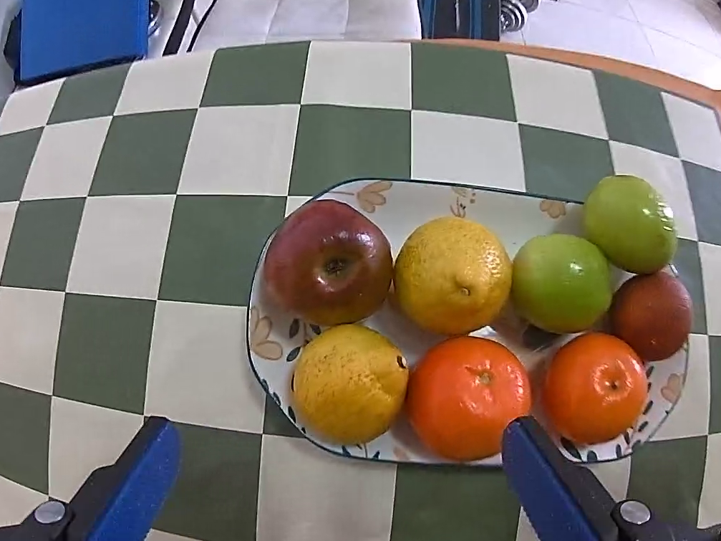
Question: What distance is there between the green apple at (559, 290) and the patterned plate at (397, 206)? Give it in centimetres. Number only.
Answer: 10.6

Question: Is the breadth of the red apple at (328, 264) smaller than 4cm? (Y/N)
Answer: N

